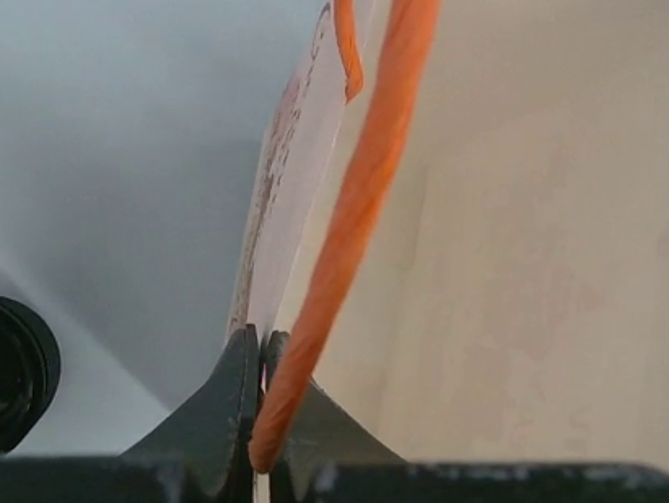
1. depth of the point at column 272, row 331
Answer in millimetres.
133 millimetres
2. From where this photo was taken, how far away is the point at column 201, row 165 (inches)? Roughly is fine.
16 inches
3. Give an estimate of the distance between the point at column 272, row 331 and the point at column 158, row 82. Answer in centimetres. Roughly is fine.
33 centimetres
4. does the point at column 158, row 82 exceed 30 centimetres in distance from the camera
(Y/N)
Y
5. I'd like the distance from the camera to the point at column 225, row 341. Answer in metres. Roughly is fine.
0.42 metres
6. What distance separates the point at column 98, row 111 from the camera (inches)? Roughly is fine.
16 inches
